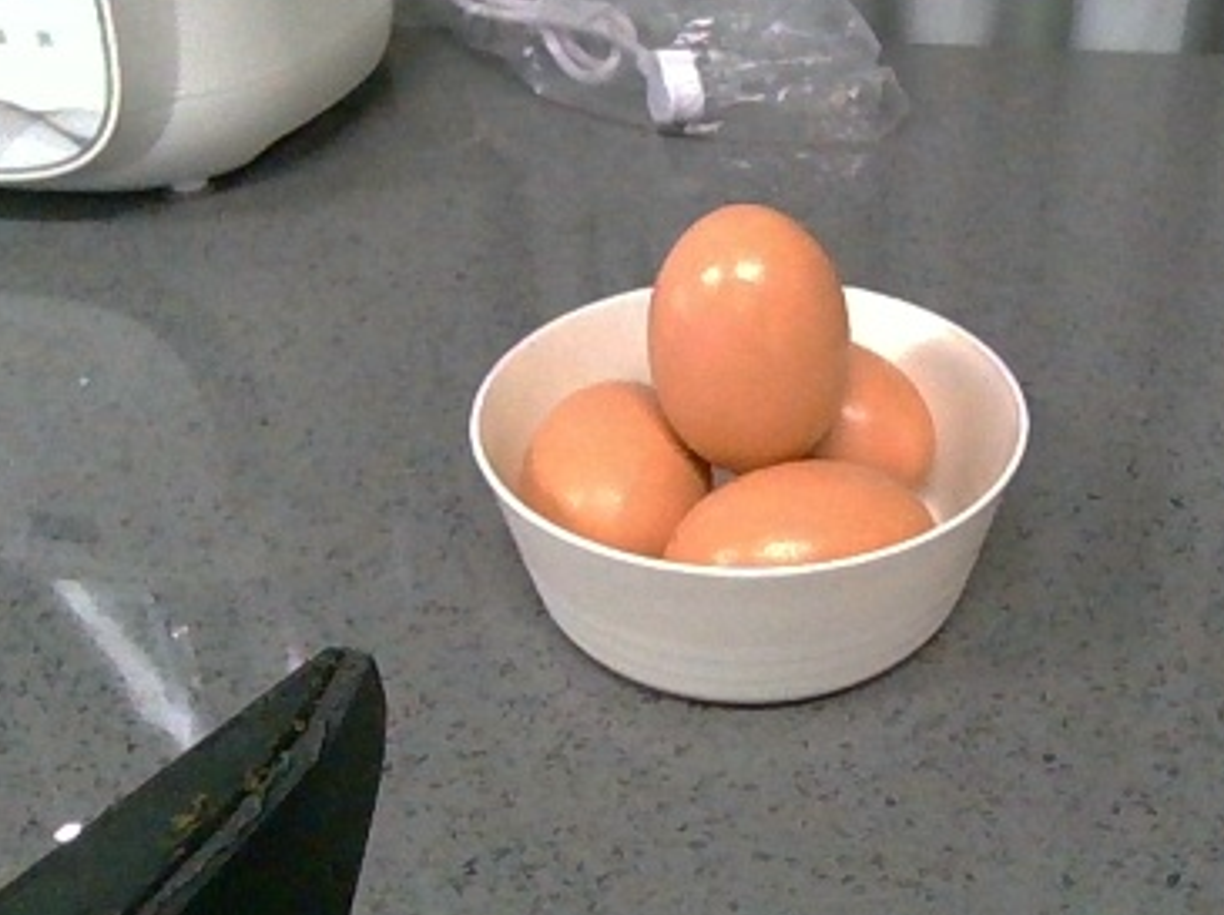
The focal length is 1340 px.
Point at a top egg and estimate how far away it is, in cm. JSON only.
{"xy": [749, 320], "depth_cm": 26.6}
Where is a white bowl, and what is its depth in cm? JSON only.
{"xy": [816, 628], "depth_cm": 25.1}
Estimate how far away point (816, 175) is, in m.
0.530
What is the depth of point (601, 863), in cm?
23.9
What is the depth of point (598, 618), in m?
0.260
